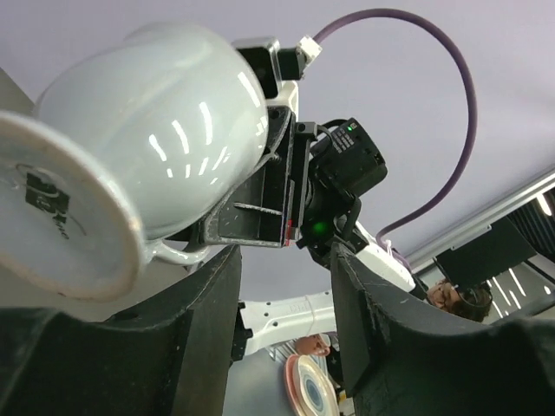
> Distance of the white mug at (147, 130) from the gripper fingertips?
Looks like 74 mm.
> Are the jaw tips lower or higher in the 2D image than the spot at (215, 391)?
In the 2D image, the jaw tips appear higher than the spot at (215, 391).
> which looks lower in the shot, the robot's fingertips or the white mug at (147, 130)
The robot's fingertips are lower in the shot.
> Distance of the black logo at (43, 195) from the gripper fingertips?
Looks like 90 mm.
